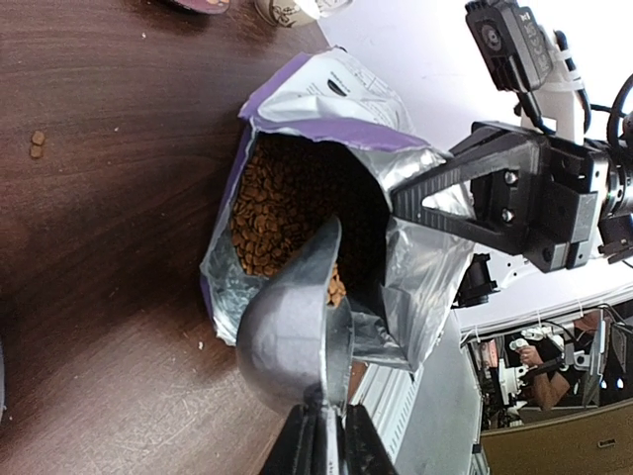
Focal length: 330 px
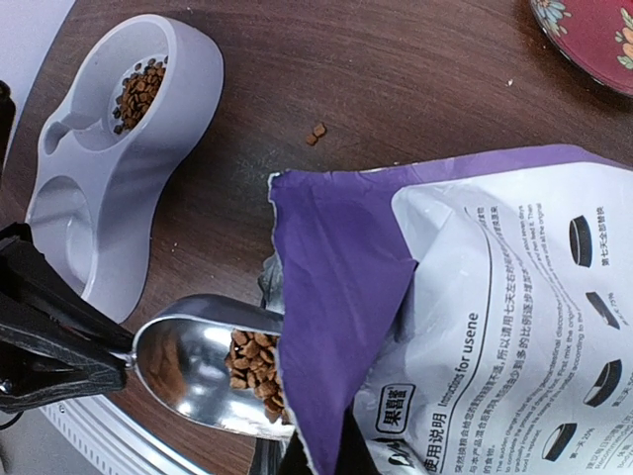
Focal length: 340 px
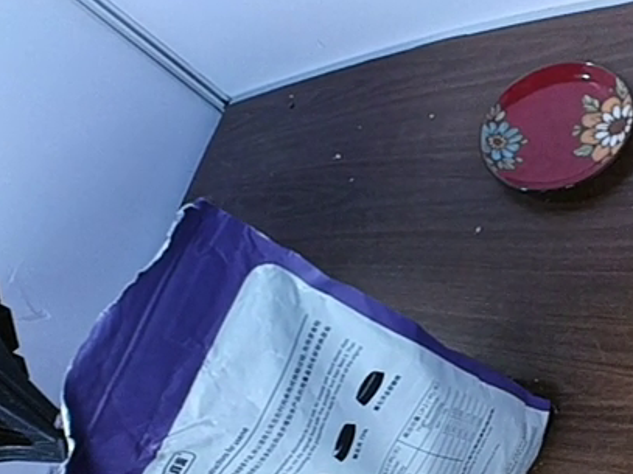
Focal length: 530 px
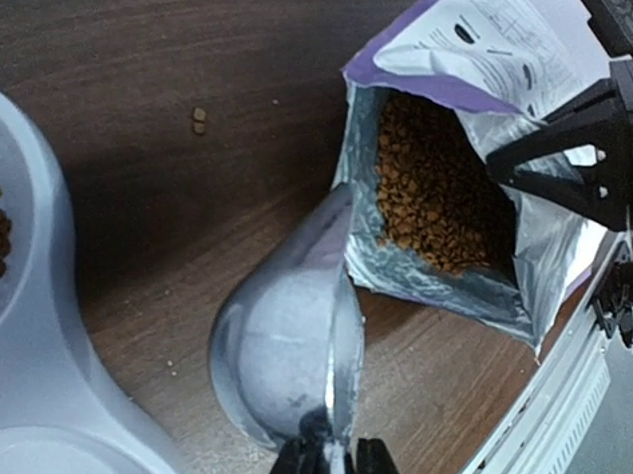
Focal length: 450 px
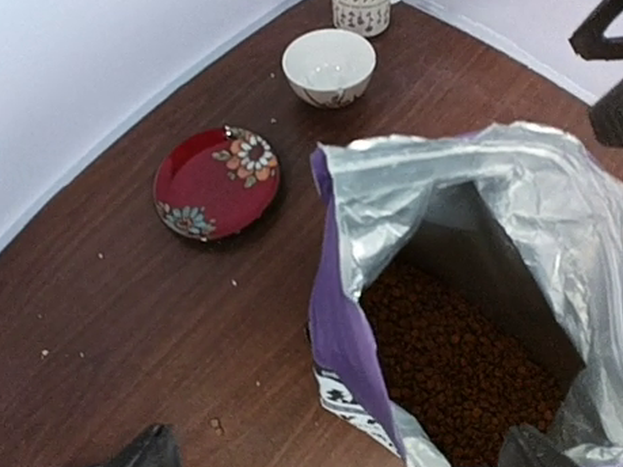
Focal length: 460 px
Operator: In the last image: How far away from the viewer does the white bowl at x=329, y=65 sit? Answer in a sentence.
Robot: I'd estimate 0.587 metres.
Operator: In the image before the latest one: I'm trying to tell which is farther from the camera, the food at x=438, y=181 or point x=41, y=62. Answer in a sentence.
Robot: The food at x=438, y=181 is deeper.
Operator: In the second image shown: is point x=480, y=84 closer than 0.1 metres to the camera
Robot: no
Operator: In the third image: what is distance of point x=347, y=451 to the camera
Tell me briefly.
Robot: Roughly 0.220 metres from the viewpoint.
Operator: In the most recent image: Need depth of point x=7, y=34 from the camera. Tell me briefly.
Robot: Depth: 0.414 metres.
